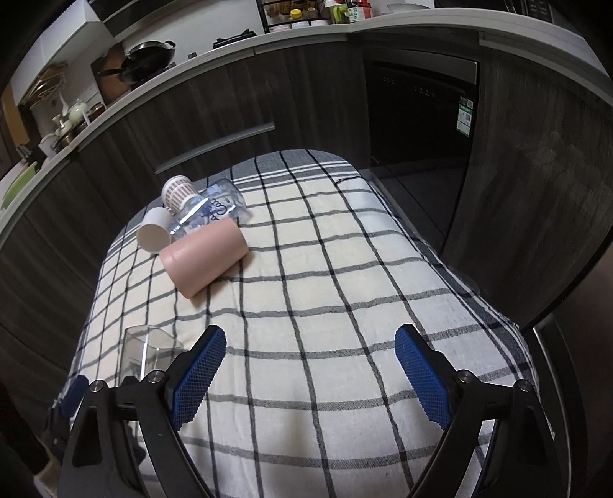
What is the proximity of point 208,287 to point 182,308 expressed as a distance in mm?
48

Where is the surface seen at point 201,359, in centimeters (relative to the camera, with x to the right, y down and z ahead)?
(-4.4, 4.0, 8.4)

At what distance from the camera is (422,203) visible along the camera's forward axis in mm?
702

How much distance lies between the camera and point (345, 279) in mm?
271

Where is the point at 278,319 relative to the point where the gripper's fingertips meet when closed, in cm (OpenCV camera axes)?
(-3.5, 2.6, 12.5)

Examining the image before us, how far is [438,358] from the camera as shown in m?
0.08

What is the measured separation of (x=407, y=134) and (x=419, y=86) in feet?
0.63

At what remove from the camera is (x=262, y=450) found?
16.5 cm

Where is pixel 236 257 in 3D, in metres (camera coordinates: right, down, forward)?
(-0.094, -0.008, 0.294)

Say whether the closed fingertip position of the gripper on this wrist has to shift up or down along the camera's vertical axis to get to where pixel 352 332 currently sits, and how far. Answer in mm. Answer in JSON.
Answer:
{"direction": "down", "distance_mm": 33}

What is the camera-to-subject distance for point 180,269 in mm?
251

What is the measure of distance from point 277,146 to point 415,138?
59.7 centimetres

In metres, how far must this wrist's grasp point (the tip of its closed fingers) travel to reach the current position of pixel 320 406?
0.11

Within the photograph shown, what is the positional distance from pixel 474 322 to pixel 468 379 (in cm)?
16.6

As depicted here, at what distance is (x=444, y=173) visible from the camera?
0.51 m

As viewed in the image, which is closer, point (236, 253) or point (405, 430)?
point (405, 430)

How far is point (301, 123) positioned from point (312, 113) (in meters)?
0.06

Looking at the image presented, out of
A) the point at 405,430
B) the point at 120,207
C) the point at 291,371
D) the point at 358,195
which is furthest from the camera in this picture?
the point at 120,207

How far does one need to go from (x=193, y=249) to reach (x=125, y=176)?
1.04 metres

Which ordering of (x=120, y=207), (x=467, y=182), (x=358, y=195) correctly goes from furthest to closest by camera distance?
(x=120, y=207) → (x=467, y=182) → (x=358, y=195)

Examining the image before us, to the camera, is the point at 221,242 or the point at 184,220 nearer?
the point at 221,242

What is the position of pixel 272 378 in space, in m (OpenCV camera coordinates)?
(-0.036, 0.114, 0.212)

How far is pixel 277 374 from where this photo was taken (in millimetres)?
215

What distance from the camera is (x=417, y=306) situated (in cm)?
22.5

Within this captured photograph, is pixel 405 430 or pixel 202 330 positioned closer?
pixel 405 430

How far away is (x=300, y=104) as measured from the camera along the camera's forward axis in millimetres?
808

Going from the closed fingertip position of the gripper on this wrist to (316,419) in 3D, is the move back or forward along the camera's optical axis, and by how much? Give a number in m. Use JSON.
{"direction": "forward", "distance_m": 0.050}
